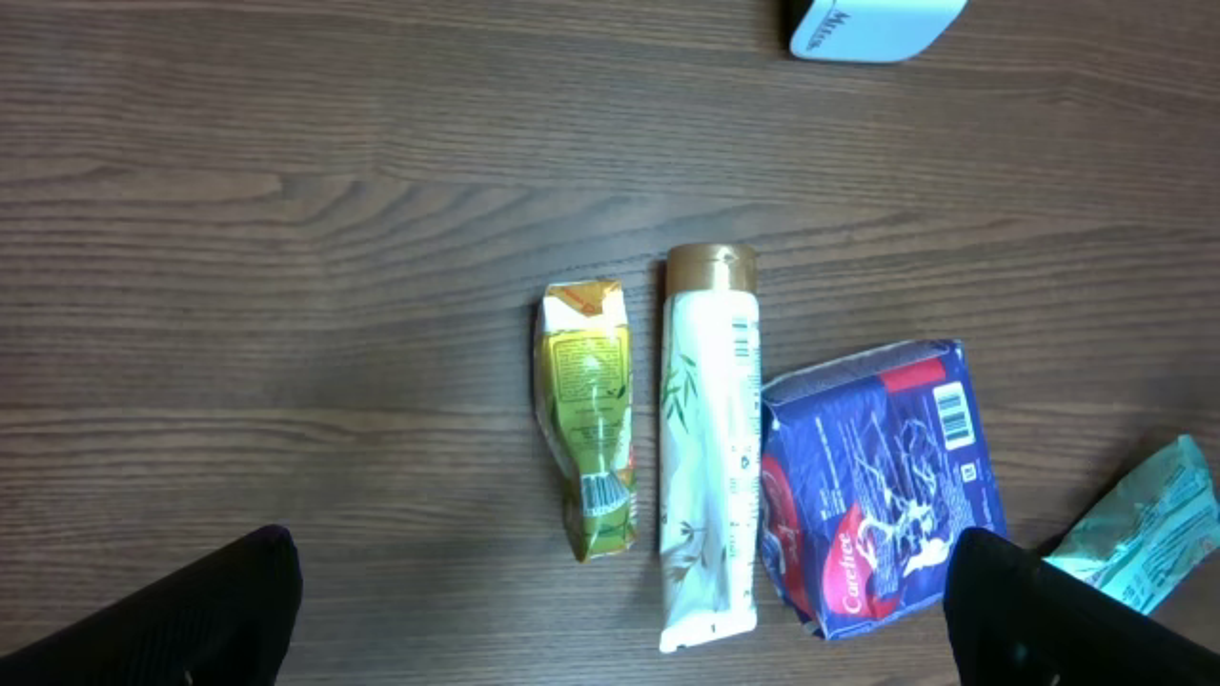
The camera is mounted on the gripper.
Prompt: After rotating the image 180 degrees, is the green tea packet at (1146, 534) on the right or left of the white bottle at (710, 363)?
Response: left

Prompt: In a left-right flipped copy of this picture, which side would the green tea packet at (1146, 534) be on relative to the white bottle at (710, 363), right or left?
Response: left

